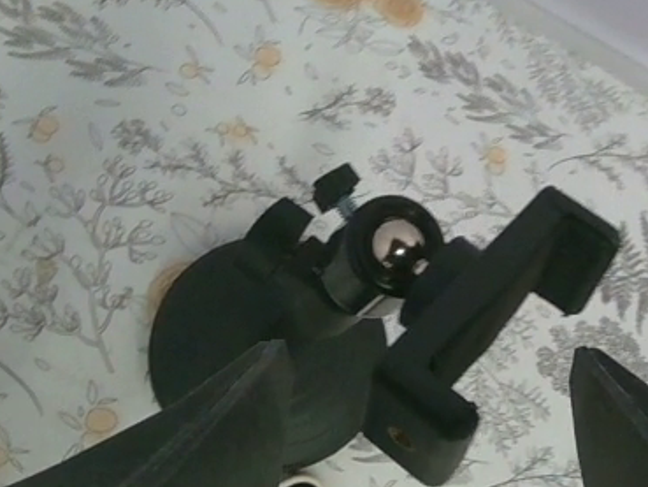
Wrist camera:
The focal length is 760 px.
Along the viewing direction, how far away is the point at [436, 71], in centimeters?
44 cm from the camera.
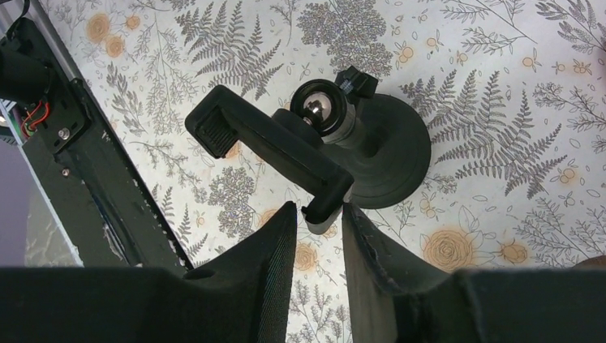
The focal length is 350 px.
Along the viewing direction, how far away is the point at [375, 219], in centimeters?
34 cm from the camera.
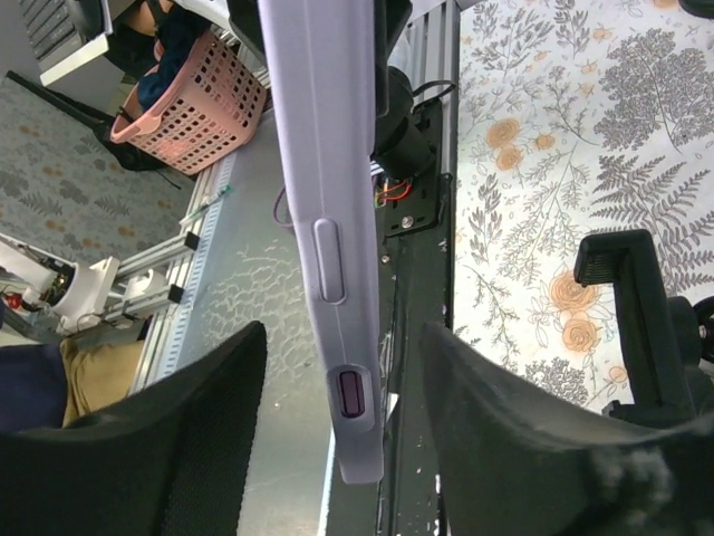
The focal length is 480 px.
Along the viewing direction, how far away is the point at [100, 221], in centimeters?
205 cm from the camera.
